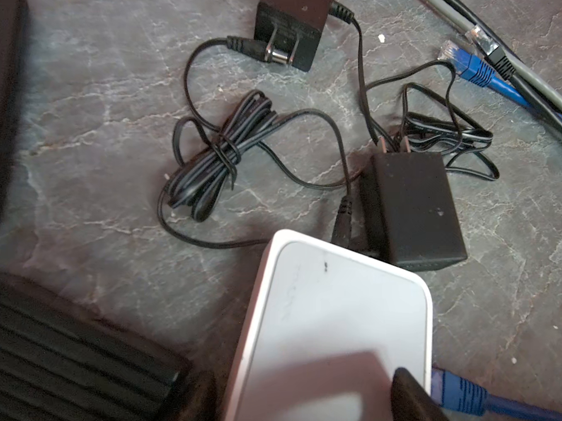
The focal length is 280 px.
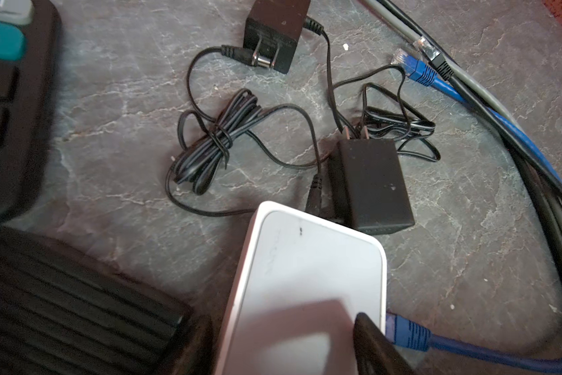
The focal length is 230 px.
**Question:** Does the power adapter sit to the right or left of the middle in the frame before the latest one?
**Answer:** Right.

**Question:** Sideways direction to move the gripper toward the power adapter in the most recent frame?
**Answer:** Right.

